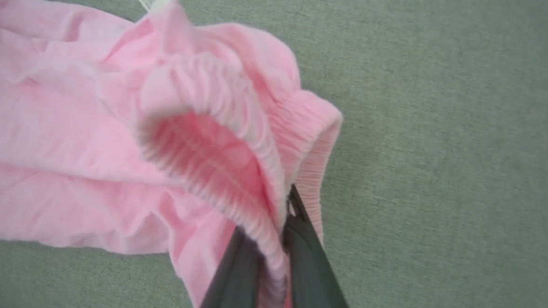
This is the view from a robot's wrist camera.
(1) What's the z-distance of the point at x=515, y=185 from the camera?
A. 25.8 cm
B. 15.9 cm
Solution: B
(2) Check: the point at x=494, y=178 nearer than 10 cm to camera?
A. No
B. Yes
Solution: A
(3) I want the one farther from the camera, the point at x=364, y=269 or the point at x=347, y=57.
A. the point at x=364, y=269
B. the point at x=347, y=57
Solution: B
